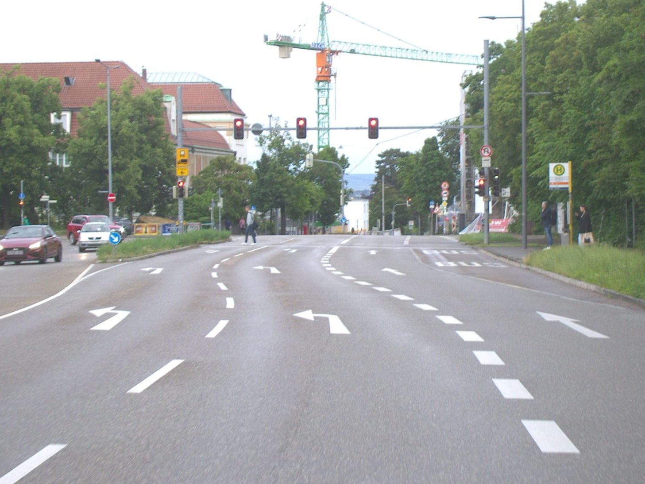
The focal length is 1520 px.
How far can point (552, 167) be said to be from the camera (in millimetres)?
70793

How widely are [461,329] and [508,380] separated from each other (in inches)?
242

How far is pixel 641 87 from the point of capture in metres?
54.1

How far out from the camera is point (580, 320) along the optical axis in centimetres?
2324

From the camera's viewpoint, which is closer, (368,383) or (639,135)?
(368,383)

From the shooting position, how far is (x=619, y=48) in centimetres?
6299

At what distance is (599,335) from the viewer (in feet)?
67.8

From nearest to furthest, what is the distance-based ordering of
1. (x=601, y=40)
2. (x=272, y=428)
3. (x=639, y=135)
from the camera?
(x=272, y=428)
(x=639, y=135)
(x=601, y=40)

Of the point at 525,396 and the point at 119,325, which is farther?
the point at 119,325

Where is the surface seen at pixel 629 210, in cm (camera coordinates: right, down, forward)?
(1235, -126, 6133)

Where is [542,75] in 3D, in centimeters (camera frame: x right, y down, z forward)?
(1052, -791, 7298)

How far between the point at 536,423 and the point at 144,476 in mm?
3829

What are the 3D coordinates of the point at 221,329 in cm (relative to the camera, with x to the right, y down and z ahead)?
(-136, 116, 2028)

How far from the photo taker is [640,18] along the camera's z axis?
53.1 meters

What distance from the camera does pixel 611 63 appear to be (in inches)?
2469

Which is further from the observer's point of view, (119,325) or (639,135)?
(639,135)

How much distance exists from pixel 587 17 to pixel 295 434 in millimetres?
68208

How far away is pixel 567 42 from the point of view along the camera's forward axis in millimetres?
74576

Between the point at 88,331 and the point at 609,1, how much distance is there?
48.5 m

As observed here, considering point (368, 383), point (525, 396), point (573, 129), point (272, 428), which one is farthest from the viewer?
point (573, 129)

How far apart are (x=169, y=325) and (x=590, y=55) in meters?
50.8

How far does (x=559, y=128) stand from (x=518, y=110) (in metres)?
11.0

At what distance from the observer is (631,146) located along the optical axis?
2188 inches
